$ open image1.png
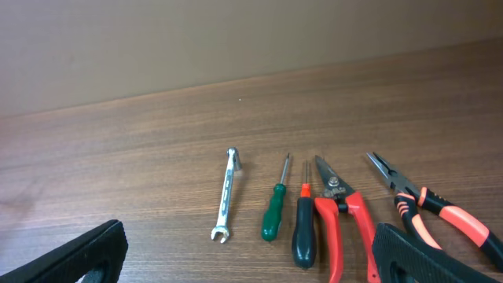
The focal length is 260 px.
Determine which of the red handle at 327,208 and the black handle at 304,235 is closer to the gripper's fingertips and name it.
the black handle
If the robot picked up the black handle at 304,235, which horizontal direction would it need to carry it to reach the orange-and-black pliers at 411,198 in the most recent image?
right
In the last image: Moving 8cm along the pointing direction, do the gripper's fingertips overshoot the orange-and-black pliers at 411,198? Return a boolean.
false
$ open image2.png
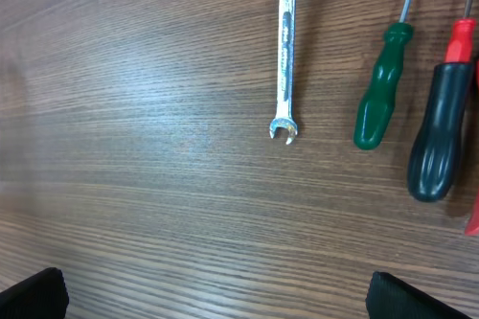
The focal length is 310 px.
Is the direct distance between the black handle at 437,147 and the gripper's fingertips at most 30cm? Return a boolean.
true
